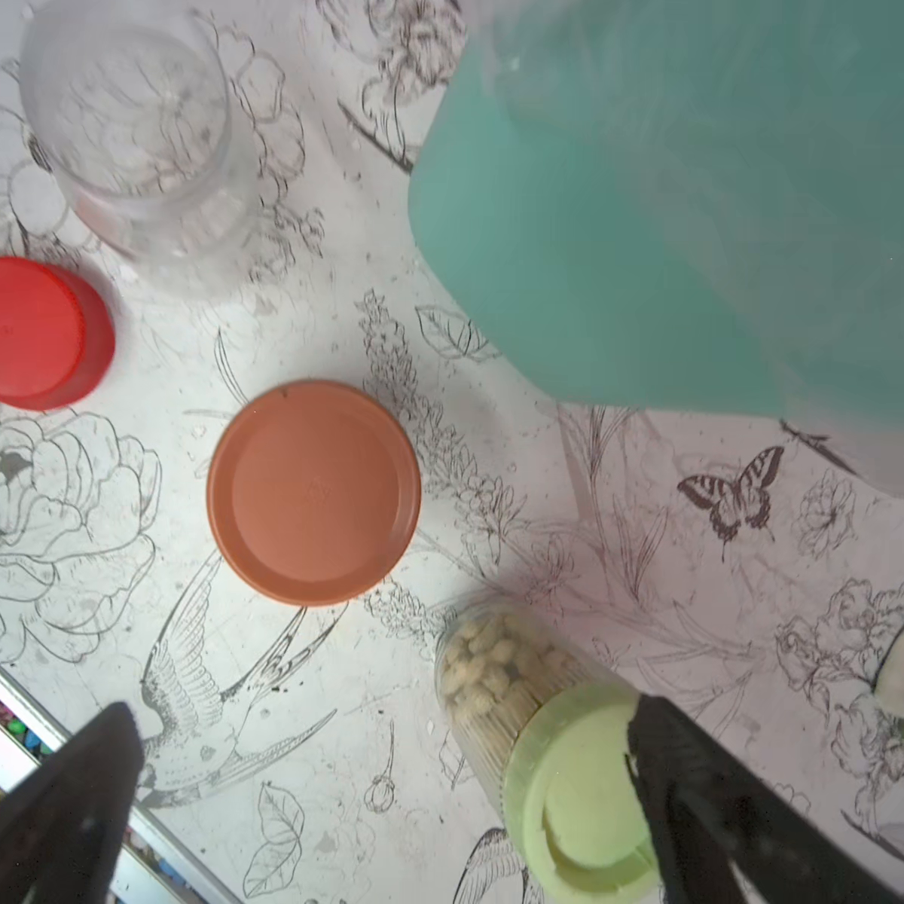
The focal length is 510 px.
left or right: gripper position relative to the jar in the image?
left

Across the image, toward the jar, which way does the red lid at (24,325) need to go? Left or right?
right

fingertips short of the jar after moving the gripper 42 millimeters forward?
yes

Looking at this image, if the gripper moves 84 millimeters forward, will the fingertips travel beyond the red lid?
no

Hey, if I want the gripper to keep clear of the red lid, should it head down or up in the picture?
down

